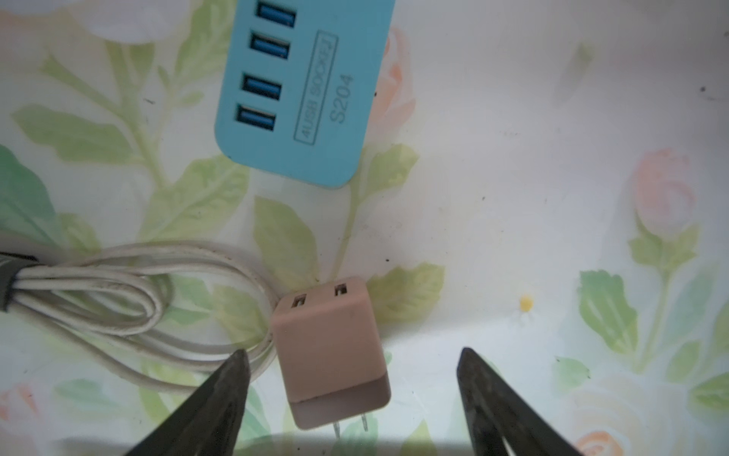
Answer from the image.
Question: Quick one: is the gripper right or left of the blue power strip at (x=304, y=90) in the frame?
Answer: right

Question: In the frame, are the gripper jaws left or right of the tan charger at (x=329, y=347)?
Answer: right

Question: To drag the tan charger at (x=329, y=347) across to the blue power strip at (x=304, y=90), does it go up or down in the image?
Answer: up

